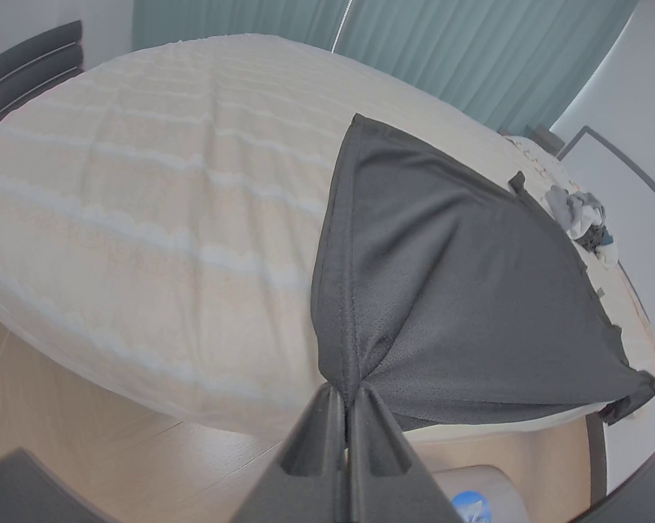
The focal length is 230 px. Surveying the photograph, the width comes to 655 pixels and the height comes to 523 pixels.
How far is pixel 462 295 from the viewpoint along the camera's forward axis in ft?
0.621

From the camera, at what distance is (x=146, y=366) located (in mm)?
111

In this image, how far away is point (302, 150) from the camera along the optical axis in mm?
249

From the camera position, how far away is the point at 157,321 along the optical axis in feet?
0.375

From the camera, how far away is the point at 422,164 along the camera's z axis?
0.310 m

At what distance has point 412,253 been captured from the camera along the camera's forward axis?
19.3cm

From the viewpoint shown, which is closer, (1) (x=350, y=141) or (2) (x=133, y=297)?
(2) (x=133, y=297)

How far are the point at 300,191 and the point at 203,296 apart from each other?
12.3 cm

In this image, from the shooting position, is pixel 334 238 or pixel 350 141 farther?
pixel 350 141

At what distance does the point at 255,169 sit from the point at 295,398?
0.188 meters

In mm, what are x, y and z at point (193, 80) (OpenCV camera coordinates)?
(-226, -297, 299)

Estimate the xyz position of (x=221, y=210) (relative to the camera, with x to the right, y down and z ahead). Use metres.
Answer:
(-0.079, -0.037, 0.165)

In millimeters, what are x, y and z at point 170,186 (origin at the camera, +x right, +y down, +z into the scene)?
(-124, -59, 162)

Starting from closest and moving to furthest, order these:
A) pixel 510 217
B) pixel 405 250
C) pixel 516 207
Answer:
pixel 405 250, pixel 510 217, pixel 516 207

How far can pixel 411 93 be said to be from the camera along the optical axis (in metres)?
0.802

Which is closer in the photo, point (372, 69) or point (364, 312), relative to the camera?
point (364, 312)

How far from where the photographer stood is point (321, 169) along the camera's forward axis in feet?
0.777

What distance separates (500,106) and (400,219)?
1.904 m

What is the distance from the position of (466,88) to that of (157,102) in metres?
1.811

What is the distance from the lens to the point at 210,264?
0.139m

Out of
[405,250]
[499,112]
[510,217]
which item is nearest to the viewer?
[405,250]

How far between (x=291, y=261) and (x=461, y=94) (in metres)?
1.855

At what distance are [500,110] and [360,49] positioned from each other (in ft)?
3.555
